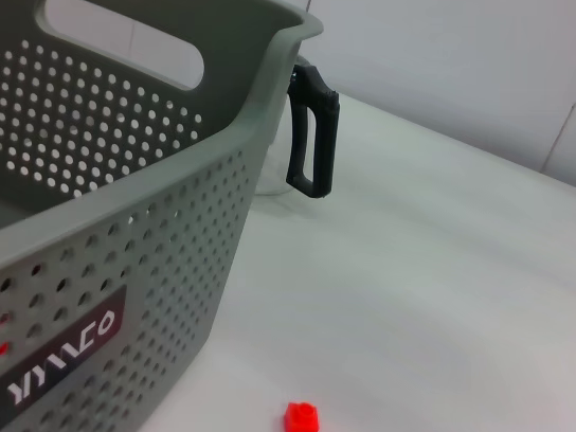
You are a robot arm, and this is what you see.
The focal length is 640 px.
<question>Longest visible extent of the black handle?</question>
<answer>10.8 cm</answer>
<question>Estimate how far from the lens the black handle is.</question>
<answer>51.7 cm</answer>
